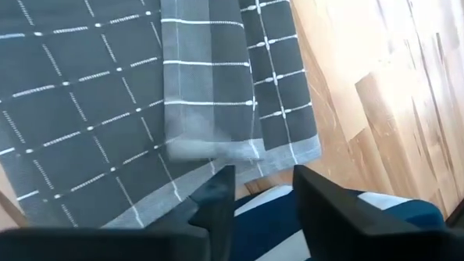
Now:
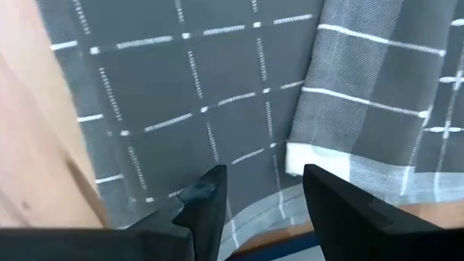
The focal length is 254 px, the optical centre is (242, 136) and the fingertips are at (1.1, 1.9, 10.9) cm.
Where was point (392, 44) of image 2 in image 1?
[214, 64]
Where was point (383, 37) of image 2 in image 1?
[207, 61]
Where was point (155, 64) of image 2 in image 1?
[46, 104]
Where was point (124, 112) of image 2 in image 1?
[26, 137]
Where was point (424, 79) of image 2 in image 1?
[242, 81]
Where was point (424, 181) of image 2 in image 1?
[284, 152]
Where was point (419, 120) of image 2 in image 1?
[248, 107]
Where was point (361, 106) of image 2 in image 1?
[208, 107]
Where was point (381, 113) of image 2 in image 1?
[224, 108]
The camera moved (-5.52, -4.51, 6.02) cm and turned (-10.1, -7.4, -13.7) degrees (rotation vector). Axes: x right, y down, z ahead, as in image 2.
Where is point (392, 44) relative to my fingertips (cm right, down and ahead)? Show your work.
In image 1: (214, 64)
Lens distortion: small
Corrected for the turn = (214, 64) rotated by (10.1, 7.4, 13.7) degrees = (271, 12)
Parallax in x = 271 − 392 = -121 px
Pixels from centre = 271 − 242 = 29 px
Depth = (focal length × move right − pixels from centre × move ahead) ÷ parallax = (254 × (-5.52) − 29 × 6.02) ÷ (-121) = (-1402.08 − 174.58) ÷ (-121) = -1576.66 ÷ (-121) = 13.0 cm
Right of the camera = (x − centre x) × depth ÷ focal length = (392 − 242) × 13.0 ÷ 254 = 7.7 cm
Down from the camera = (y − centre y) × depth ÷ focal length = (44 − 136) × 13.0 ÷ 254 = -4.7 cm
Offset = (right, down, depth) − fingertips = (7.7, -4.7, 13.0) − (1.1, 1.9, 10.9) = (6.6, -6.6, 2.1) cm
Between the fingers? no
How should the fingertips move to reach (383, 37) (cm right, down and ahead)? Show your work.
In image 1: (207, 61)
Lens distortion: small
Corrected for the turn = (207, 61) rotated by (10.1, 7.4, 13.7) degrees = (264, 7)
Parallax in x = 264 − 383 = -119 px
Pixels from centre = 264 − 242 = 22 px
Depth = (focal length × move right − pixels from centre × move ahead) ÷ parallax = (254 × (-5.52) − 22 × 6.02) ÷ (-119) = (-1402.08 − 132.44) ÷ (-119) = -1534.52 ÷ (-119) = 12.9 cm
Right of the camera = (x − centre x) × depth ÷ focal length = (383 − 242) × 12.9 ÷ 254 = 7.2 cm
Down from the camera = (y − centre y) × depth ÷ focal length = (37 − 136) × 12.9 ÷ 254 = -5.0 cm
Offset = (right, down, depth) − fingertips = (7.2, -5.0, 12.9) − (1.1, 1.9, 10.9) = (6.1, -6.9, 2.0) cm
Between the fingers? no
